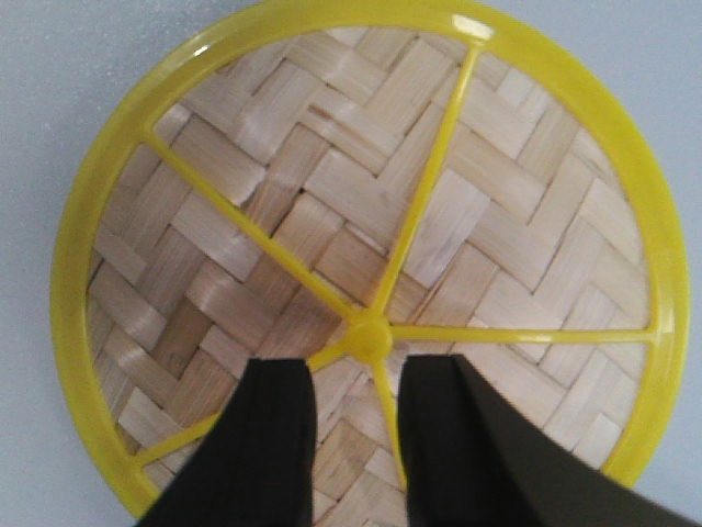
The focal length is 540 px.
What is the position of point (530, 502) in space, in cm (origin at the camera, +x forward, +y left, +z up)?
(6.7, -2.3, -3.1)

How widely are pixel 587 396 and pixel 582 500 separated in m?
0.12

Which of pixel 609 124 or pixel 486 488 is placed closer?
pixel 486 488

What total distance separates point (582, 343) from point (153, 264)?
0.14 m

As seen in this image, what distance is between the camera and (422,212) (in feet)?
0.55

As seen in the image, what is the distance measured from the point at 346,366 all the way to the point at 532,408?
63mm

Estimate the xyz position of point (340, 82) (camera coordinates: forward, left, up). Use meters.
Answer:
(0.174, 0.002, 0.054)

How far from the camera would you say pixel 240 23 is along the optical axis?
0.588ft

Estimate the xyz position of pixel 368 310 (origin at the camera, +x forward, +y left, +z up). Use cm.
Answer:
(16.3, -0.6, -1.8)

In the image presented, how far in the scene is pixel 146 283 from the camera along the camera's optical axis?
17.8 centimetres

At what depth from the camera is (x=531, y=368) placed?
6.86 inches

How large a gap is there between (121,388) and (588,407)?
157 mm

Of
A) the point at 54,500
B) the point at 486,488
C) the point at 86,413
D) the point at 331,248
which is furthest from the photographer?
the point at 54,500

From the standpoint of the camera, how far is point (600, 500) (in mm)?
68

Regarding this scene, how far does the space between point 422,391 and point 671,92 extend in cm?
16.9

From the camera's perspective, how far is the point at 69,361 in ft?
0.61

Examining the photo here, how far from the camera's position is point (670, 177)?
20.4 centimetres

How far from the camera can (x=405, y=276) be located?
0.17 m

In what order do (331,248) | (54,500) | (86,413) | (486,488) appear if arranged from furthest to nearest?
(54,500) > (86,413) > (331,248) > (486,488)

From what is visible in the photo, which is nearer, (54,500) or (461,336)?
(461,336)

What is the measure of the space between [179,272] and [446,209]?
88 millimetres

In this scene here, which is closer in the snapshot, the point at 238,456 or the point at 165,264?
the point at 238,456

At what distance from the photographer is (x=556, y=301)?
0.571 ft
